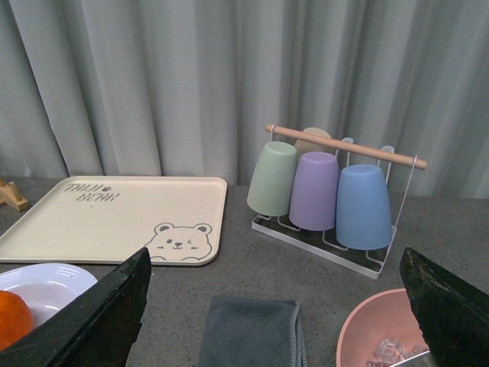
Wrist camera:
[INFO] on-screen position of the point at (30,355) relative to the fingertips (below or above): Below.
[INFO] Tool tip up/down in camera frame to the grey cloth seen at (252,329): Down.
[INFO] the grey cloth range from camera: 37.6 centimetres.
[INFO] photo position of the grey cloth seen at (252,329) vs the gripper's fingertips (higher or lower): Lower.
